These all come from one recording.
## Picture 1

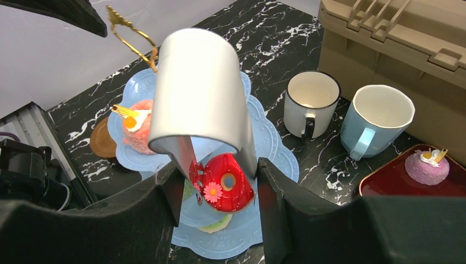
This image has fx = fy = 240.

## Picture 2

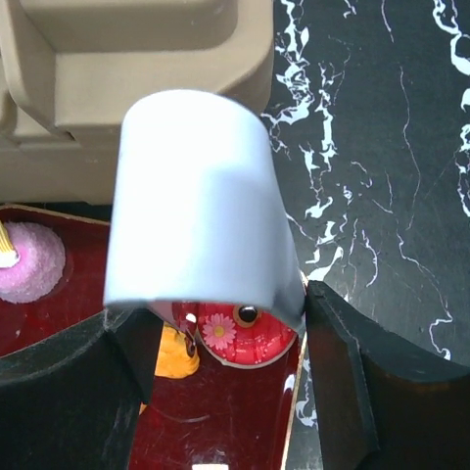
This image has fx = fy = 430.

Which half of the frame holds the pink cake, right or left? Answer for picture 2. Left.
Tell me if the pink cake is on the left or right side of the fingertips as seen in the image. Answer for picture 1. Right.
